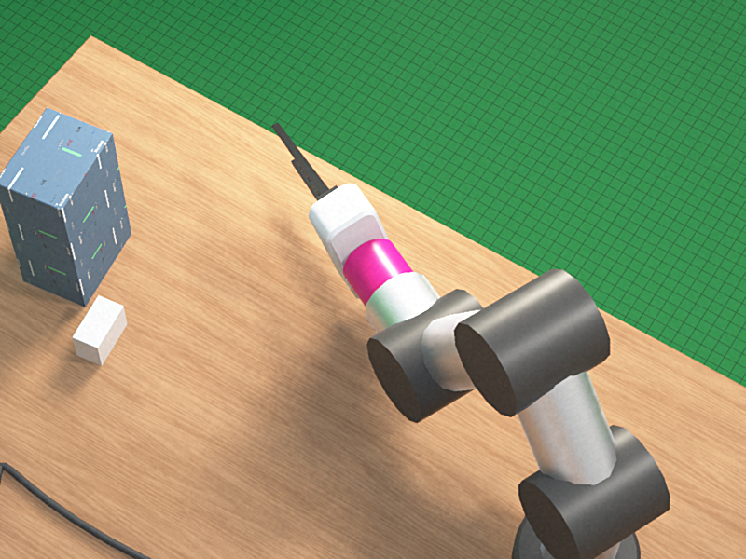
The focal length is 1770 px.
In this photo, of pixel 621,249 and pixel 359,258, the more distant one is pixel 621,249.
The front-to-back separation from pixel 577,513 back to pixel 82,260 is 0.25 metres.
Looking through the camera, the block at 100,330 is about 1.60 metres away.
From where the picture was taken, the box at 65,206 is about 1.51 metres away.
Pixel 616,429 is at a depth of 1.40 metres.
From where the picture was taken, pixel 551,467 is about 1.36 metres away.
From the look of it, pixel 603,386 is 1.62 metres from the camera.
